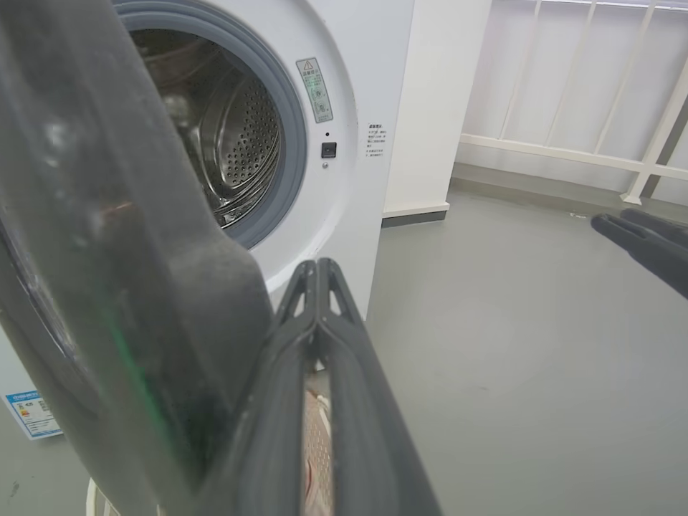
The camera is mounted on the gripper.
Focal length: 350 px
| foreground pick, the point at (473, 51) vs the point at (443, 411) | The point at (443, 411) |
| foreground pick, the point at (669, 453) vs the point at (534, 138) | The point at (669, 453) |
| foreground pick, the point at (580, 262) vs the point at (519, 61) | The point at (580, 262) |
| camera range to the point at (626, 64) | 138 centimeters |
